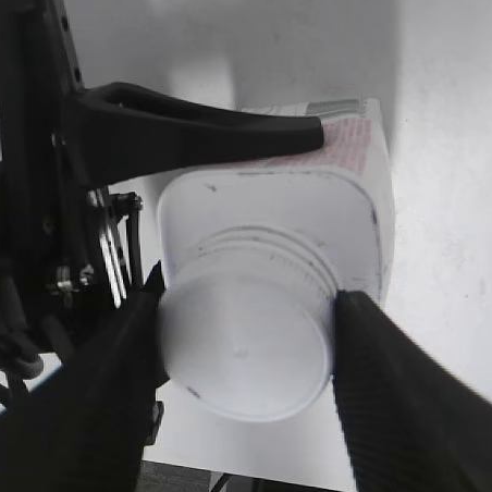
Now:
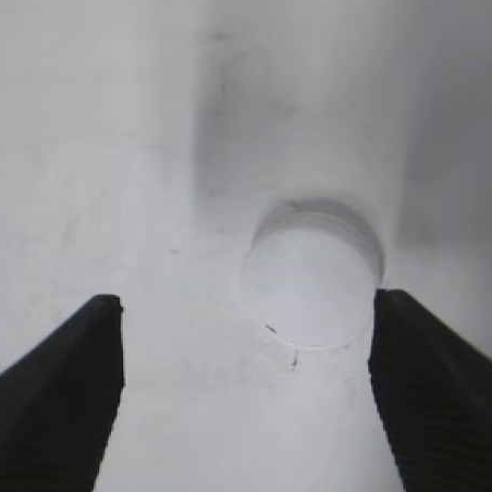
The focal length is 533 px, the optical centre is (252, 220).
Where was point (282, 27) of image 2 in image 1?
out of view
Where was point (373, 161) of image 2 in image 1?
out of view
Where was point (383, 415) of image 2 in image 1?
on the gripper
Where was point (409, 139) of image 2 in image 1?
out of view
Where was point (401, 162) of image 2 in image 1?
out of view
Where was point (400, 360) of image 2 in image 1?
on the gripper
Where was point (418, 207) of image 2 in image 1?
out of view
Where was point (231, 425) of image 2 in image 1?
out of view
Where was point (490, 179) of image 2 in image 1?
out of view
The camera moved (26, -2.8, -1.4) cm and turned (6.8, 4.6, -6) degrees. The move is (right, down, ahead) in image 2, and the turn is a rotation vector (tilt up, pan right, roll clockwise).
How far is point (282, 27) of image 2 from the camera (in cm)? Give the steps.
In image 1: out of view, so can't triangulate
Estimated depth: about 13.0 cm
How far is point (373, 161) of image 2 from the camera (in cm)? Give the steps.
In image 1: out of view, so can't triangulate
Estimated depth: about 13.5 cm
